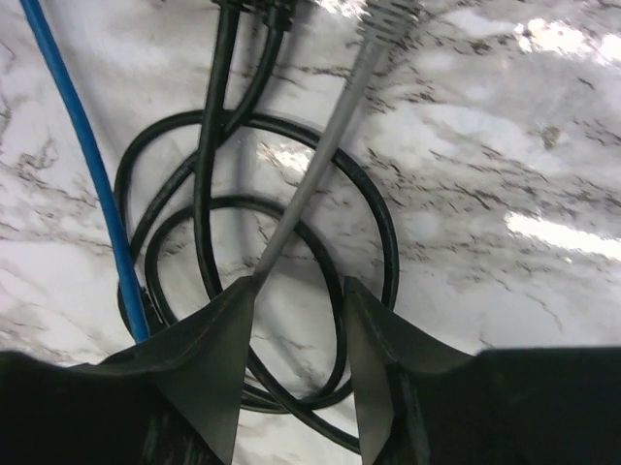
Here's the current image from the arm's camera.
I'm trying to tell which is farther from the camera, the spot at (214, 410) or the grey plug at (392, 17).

The farther one is the grey plug at (392, 17).

